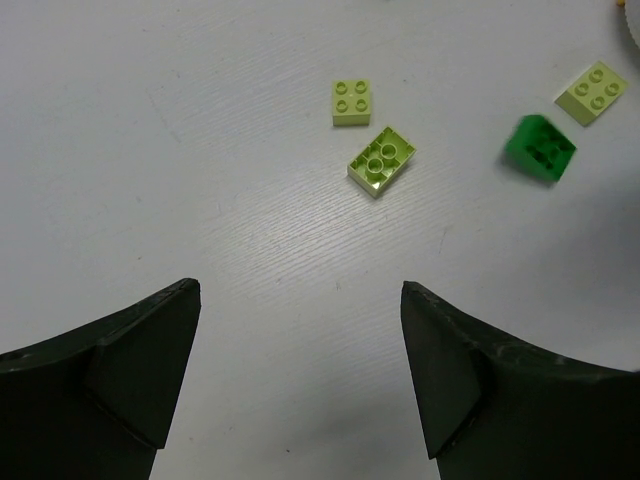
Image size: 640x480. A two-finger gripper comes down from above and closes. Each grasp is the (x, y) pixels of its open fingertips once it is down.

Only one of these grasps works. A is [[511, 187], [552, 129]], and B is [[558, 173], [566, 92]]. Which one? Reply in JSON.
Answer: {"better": "A", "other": "finger_hits_object"}

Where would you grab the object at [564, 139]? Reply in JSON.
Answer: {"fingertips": [[506, 192], [557, 125]]}

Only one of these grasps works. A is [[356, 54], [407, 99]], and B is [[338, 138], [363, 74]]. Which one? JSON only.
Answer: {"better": "B", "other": "misses"}

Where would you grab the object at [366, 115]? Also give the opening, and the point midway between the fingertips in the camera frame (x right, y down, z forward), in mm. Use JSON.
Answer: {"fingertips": [[319, 107], [380, 104]], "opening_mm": 53, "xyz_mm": [32, -119, 338]}

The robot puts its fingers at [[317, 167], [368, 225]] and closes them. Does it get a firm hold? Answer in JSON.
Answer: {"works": false, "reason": "misses"}

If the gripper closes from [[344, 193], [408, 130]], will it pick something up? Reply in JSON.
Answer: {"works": true}

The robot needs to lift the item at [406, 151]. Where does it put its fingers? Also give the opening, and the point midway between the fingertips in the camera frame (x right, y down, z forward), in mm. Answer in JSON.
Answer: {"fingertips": [[356, 143], [404, 186]], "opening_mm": 54, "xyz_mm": [57, -66, 328]}

